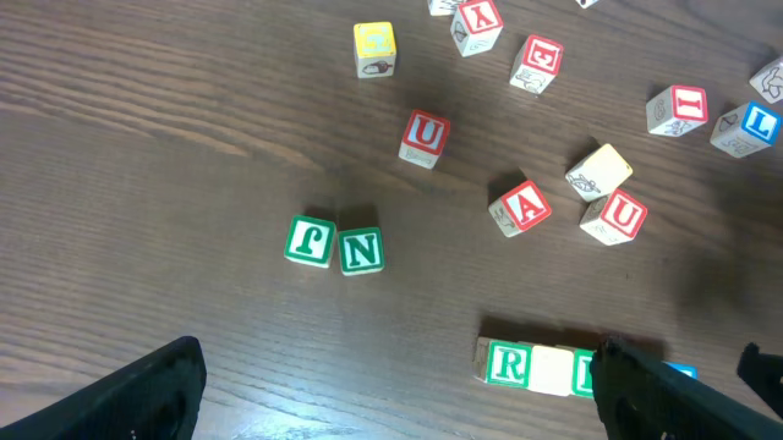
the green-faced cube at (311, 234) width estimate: 0.030 m
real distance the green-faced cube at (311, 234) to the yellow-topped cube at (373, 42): 0.156 m
